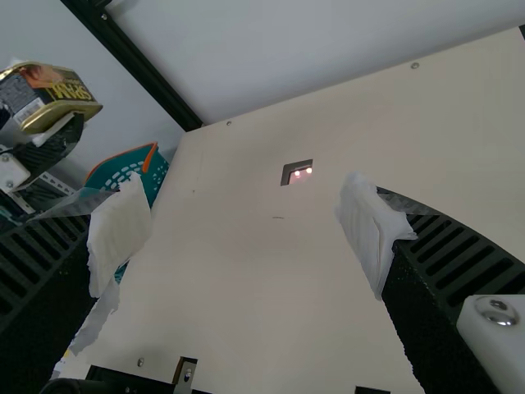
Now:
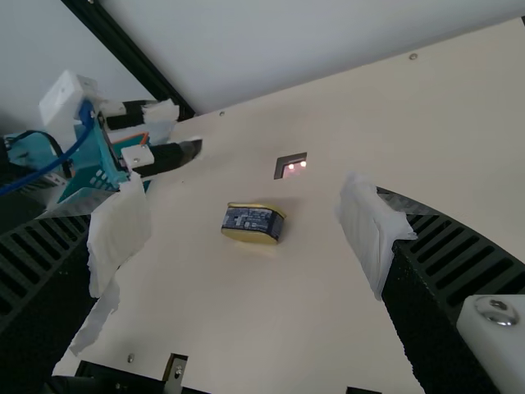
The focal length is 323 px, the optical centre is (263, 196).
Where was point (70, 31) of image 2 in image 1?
[83, 45]
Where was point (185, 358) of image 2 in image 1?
[195, 361]
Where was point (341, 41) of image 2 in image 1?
[344, 51]
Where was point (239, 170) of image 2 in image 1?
[246, 177]
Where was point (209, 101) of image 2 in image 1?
[216, 111]
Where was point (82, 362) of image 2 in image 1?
[92, 366]
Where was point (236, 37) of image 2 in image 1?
[242, 48]
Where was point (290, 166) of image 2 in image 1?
[296, 172]
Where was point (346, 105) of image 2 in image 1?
[350, 113]
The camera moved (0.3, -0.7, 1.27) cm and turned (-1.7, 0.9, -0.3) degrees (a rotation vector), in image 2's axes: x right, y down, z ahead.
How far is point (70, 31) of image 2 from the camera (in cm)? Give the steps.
Same point in image 1: (83, 45)
Lens distortion: small
With the camera's turn undone = (83, 45) rotated by (1.7, -0.9, 0.3) degrees = (74, 31)
Parallax in x = 74 - 70 = 4 px, too small to triangulate
Estimated depth ≈ 76.1 cm
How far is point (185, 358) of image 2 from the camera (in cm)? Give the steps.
Same point in image 1: (195, 361)
Lens distortion: small
With the camera's turn undone = (195, 361) rotated by (1.7, -0.9, 0.3) degrees = (190, 349)
Parallax in y = 349 - 358 = -9 px, too small to triangulate
Estimated depth ≈ 49.4 cm
